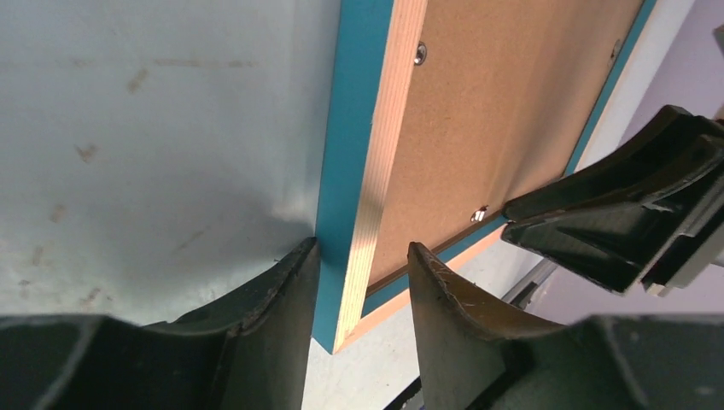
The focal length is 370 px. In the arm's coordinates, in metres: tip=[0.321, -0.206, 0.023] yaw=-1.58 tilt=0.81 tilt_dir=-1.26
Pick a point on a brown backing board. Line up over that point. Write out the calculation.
Brown backing board: pixel (509, 79)
Where the gripper would land: (360, 250)
Offset right in the image: about 0.130 m
Offset up in the image: about 0.036 m
Image right, in the arm's axes = (cos(yaw), sin(yaw)) = (cos(-1.58), sin(-1.58)) = (-0.009, -1.000)
Image up, in the arm's axes = (-sin(yaw), cos(yaw)) = (1.000, -0.009)
Move = offset right * image right + offset up * image up = 0.130 * (-0.009, -1.000) + 0.036 * (1.000, -0.009) = (0.035, -0.130) m
Target = tip + move = (0.321, -0.206) + (0.035, -0.130) = (0.356, -0.336) m
Distance to move = sqrt(0.035^2 + (-0.130)^2) = 0.135 m
Lined up before the move (within 0.02 m)? 0.135 >= 0.02, so no
